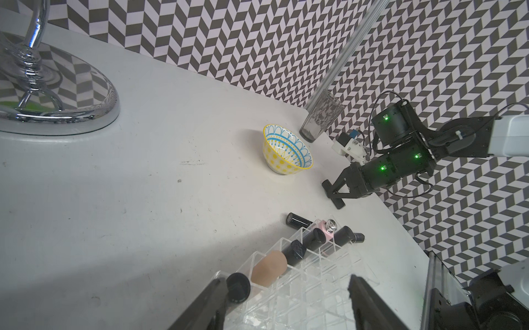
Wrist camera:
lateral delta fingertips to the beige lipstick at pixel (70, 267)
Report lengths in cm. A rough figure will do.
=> left by 17 centimeters
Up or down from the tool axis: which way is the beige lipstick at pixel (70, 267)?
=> down
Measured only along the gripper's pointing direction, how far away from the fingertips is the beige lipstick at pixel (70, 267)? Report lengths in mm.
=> around 41 millimeters
